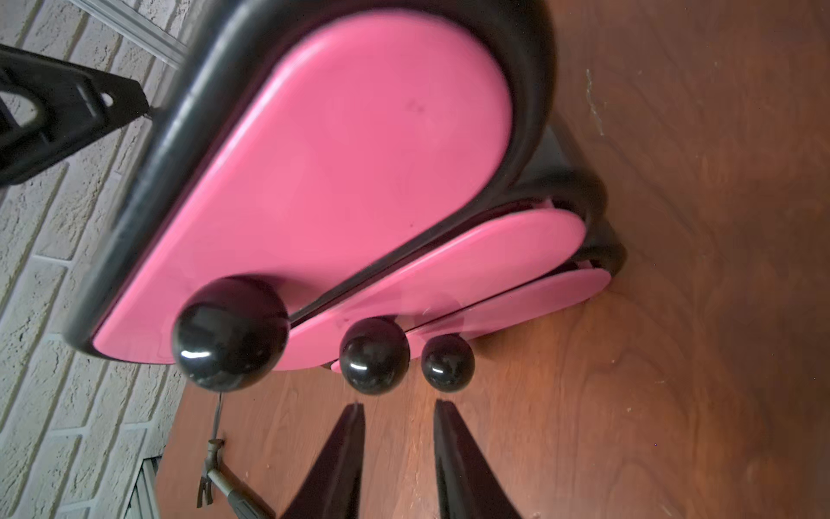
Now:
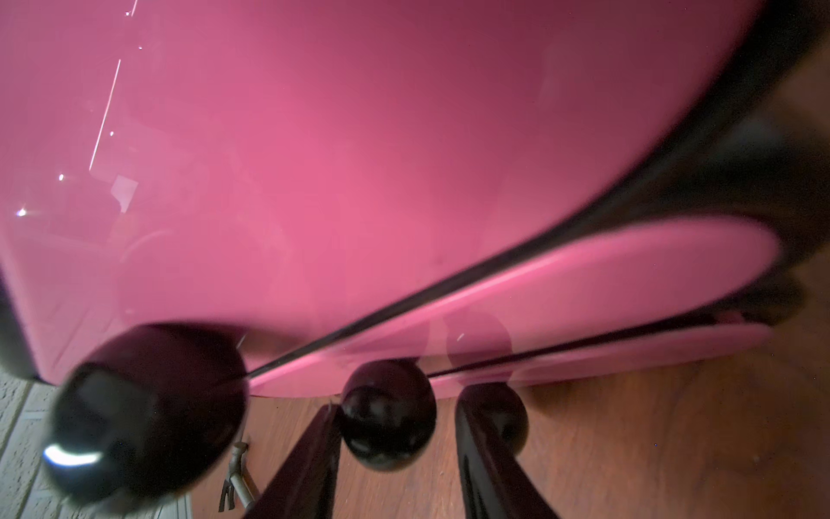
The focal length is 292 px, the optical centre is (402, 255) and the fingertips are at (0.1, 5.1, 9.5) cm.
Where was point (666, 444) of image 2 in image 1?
[564, 363]
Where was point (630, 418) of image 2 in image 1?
[543, 350]
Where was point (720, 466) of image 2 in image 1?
[595, 370]
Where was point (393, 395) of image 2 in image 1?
[379, 340]
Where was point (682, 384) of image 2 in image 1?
[574, 322]
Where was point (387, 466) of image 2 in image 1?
[375, 389]
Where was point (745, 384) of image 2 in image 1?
[607, 316]
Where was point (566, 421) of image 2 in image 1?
[502, 360]
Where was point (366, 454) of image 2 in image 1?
[362, 379]
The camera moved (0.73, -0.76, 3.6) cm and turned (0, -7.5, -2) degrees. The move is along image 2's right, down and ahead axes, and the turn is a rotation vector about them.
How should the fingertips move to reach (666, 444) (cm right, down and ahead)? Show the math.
Same point in image 1: (564, 363)
Lens distortion: small
With the camera's turn undone = (564, 363) rotated by (0, 7.5, 2) degrees = (614, 379)
Shift in y = 379 - 444 = -65 px
Pixels from centre = 379 - 255 = 124 px
Depth = (focal length · move down - pixels from centre · move ahead) / shift = (292 · (-0.76) - 124 · 3.6) / (-65) = (-221.92 - 446.4) / (-65) = -668.32 / (-65) = 10.3 cm
Right of the camera ≈ 9.4 cm
Down from the camera ≈ 6.3 cm
Offset = (right, down, depth) - fingertips = (9.4, 6.3, 10.3) - (0.1, 5.1, 9.5) = (9.3, 1.2, 0.8) cm
Between the fingers? no
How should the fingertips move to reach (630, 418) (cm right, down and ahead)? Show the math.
Same point in image 1: (543, 350)
Lens distortion: small
With the camera's turn undone = (543, 350) rotated by (0, 7.5, 2) degrees = (590, 363)
Shift in y = 363 - 418 = -55 px
Pixels from centre = 363 - 255 = 108 px
Depth = (focal length · move down - pixels from centre · move ahead) / shift = (292 · (-0.76) - 108 · 3.6) / (-55) = (-221.92 - 388.8) / (-55) = -610.72 / (-55) = 11.1 cm
Right of the camera ≈ 8.8 cm
Down from the camera ≈ 5.8 cm
Offset = (right, down, depth) - fingertips = (8.8, 5.8, 11.1) - (0.1, 5.1, 9.5) = (8.7, 0.7, 1.6) cm
Between the fingers? no
